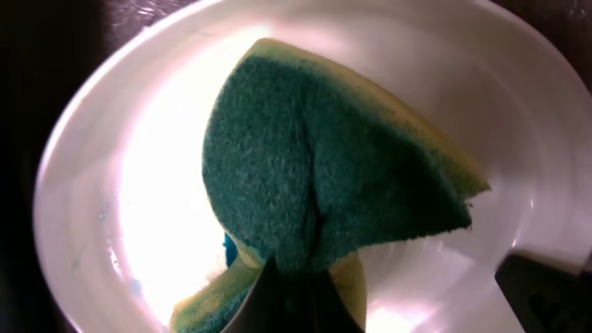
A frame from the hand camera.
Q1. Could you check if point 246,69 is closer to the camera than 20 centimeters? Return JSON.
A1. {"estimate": true}

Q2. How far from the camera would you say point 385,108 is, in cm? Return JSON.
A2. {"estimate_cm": 9.1}

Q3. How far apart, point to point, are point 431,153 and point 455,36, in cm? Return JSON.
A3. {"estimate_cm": 3.5}

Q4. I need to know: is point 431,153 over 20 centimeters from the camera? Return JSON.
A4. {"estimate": false}

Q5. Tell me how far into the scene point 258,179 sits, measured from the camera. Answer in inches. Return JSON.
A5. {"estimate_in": 3.6}

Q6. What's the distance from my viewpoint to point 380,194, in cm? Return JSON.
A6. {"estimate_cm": 9.3}

